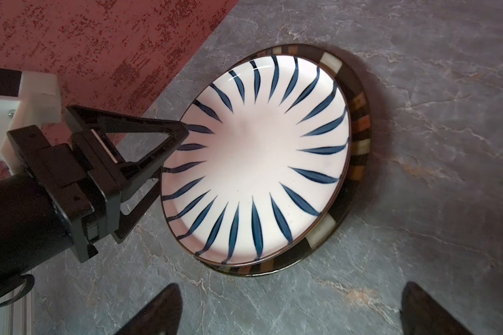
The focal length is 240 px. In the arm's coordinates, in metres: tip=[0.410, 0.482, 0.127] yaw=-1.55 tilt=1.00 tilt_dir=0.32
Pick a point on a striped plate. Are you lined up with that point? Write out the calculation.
Striped plate: at (254, 174)
Going straight down, the gripper lands at: (344, 295)
Offset right in the image: about -0.069 m
Offset up in the image: about 0.096 m
Image right, in the arm's axes = (cos(yaw), sin(yaw)) = (cos(-1.55), sin(-1.55)) = (0.021, -1.000)
Image up, in the arm's axes = (-sin(yaw), cos(yaw)) = (1.000, 0.021)
Move = offset right * image right + offset up * image up = -0.069 * (0.021, -1.000) + 0.096 * (1.000, 0.021) = (0.095, 0.071) m
New position = tip + move = (0.410, 0.482) + (0.095, 0.071) = (0.505, 0.553) m
Distance to move = sqrt(0.095^2 + 0.071^2) = 0.119 m
Lined up (within 0.02 m)? 0.119 >= 0.02, so no
